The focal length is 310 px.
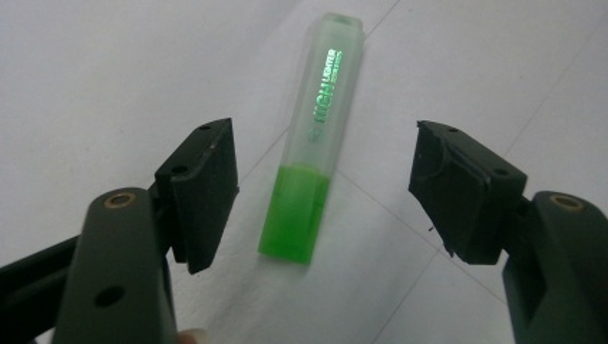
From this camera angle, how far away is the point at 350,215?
5.80 inches

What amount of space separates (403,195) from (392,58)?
72mm

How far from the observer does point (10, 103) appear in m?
0.16

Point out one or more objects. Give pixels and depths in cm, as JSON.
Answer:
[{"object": "highlighter", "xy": [311, 164], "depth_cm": 14.1}]

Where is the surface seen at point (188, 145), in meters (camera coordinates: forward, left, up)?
(0.091, 0.034, 0.008)

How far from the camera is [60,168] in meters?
0.15

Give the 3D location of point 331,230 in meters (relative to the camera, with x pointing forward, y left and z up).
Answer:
(0.146, -0.013, -0.027)

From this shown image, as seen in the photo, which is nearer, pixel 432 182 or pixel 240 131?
pixel 432 182

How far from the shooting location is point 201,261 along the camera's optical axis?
0.09 m

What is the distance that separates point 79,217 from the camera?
0.15 metres

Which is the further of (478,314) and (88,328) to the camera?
(478,314)

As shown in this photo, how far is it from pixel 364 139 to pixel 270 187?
0.170ft

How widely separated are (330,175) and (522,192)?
0.08 metres

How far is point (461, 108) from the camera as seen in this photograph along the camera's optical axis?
15.6cm

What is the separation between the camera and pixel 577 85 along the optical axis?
6.26 inches

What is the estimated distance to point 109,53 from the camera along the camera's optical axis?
16.2 centimetres

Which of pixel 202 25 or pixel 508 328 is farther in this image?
pixel 202 25
